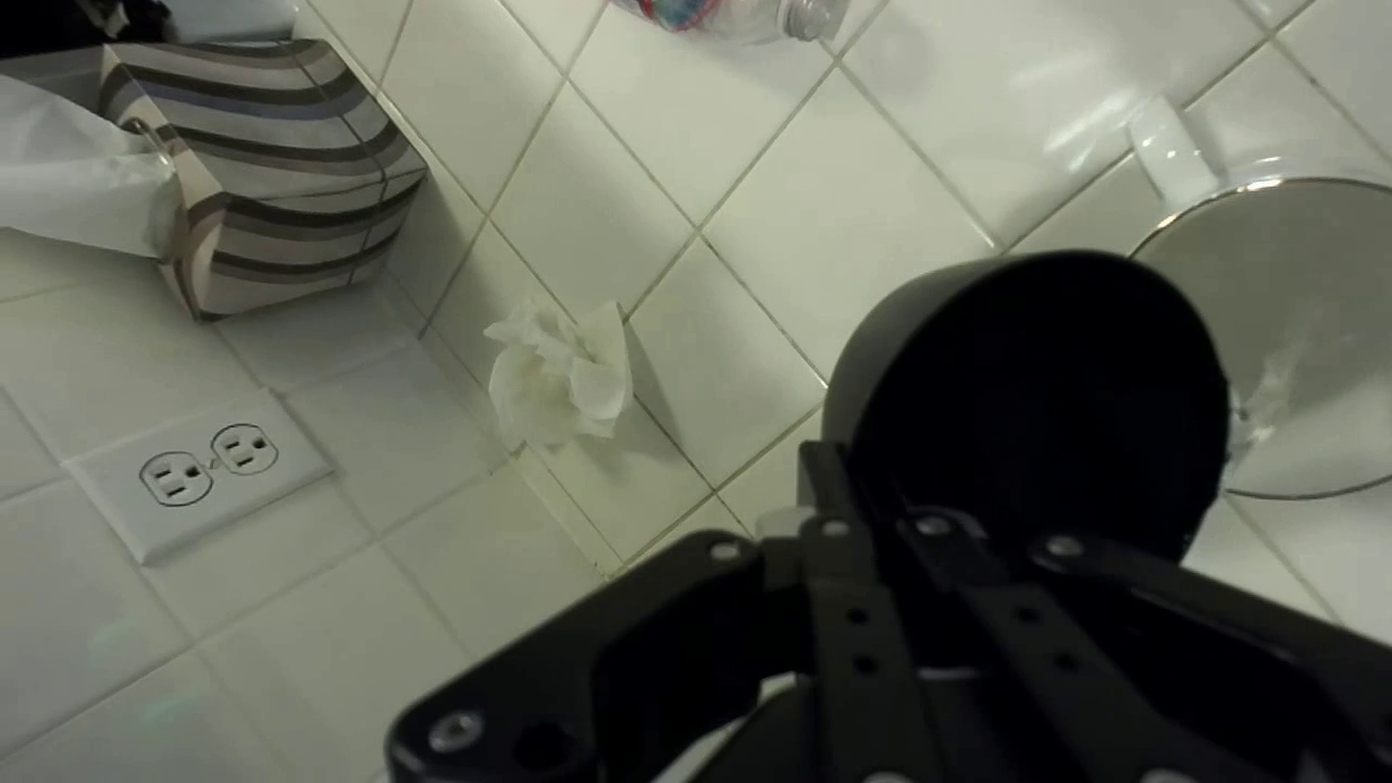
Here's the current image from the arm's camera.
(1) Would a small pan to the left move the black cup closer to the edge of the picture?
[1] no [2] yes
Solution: [2]
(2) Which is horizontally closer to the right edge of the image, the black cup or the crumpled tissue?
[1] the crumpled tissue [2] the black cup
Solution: [2]
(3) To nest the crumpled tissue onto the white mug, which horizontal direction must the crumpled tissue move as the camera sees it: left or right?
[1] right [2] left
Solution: [1]
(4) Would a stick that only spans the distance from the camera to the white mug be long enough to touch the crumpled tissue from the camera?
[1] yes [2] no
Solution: [2]
